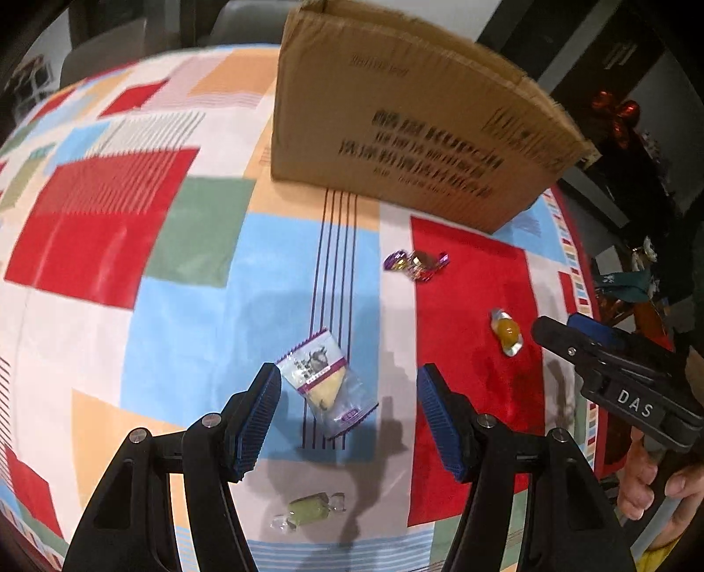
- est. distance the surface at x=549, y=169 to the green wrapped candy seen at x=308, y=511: 0.301 m
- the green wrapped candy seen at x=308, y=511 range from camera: 0.131 m
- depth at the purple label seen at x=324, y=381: 0.163 m
